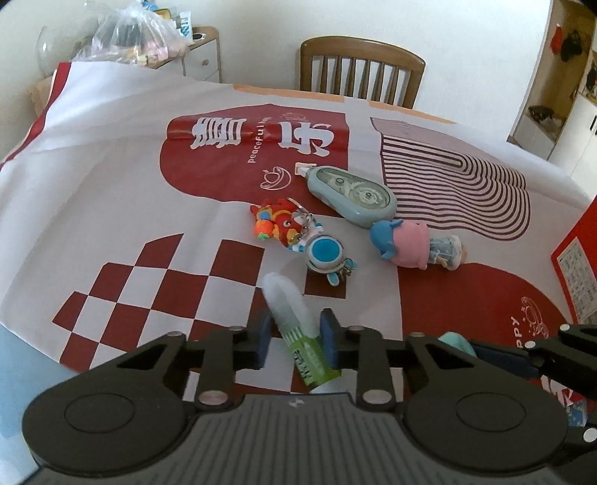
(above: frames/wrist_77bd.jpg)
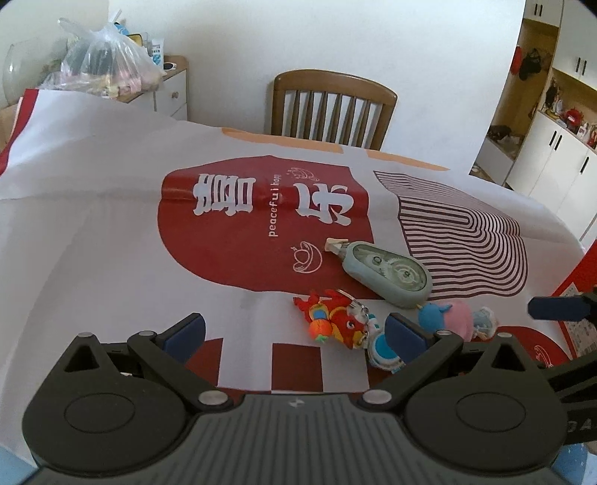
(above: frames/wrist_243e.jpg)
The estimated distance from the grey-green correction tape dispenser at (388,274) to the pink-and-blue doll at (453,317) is 2.5 inches.
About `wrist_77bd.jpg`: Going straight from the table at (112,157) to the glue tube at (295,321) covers 11.8 inches.
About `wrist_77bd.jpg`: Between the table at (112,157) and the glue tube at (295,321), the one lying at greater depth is the table.
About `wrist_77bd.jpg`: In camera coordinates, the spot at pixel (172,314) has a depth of 6.4 inches.
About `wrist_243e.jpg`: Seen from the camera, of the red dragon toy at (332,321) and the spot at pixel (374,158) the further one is the spot at pixel (374,158).
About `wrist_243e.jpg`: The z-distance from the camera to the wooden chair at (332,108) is 36.8 inches.
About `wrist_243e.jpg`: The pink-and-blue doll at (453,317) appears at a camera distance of 7.0 inches.
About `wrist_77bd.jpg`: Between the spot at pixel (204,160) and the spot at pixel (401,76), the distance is 36.2 inches.
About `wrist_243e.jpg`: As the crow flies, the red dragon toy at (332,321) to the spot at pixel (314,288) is 1.7 inches.
